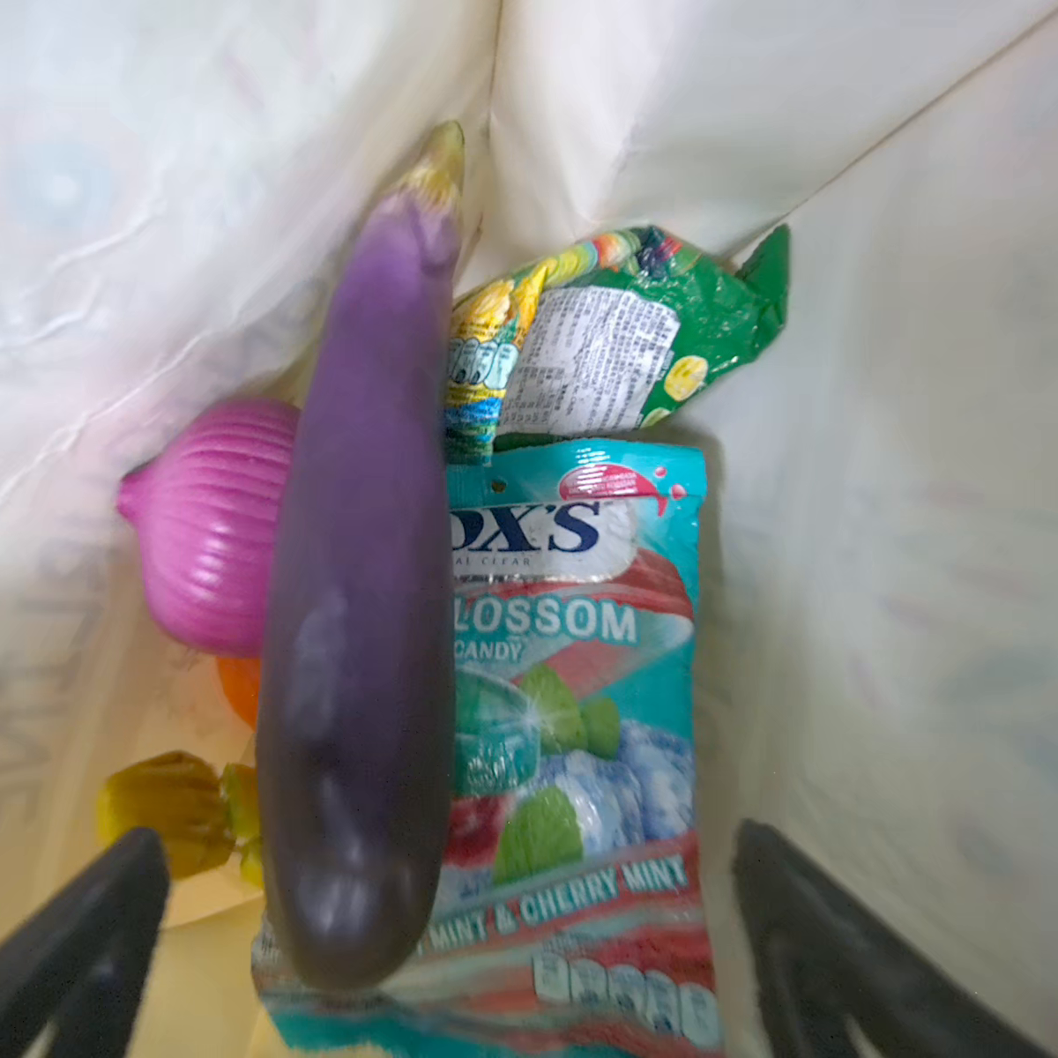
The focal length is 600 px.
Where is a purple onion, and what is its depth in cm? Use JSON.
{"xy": [215, 542], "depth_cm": 16.0}
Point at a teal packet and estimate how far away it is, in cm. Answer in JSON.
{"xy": [574, 689], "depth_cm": 15.0}
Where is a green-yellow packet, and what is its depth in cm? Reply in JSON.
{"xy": [609, 349], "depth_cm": 17.8}
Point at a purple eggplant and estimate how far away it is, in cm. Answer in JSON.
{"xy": [361, 593], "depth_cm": 12.6}
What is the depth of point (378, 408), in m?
0.14
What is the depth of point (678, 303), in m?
0.17
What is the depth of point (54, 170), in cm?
9.3
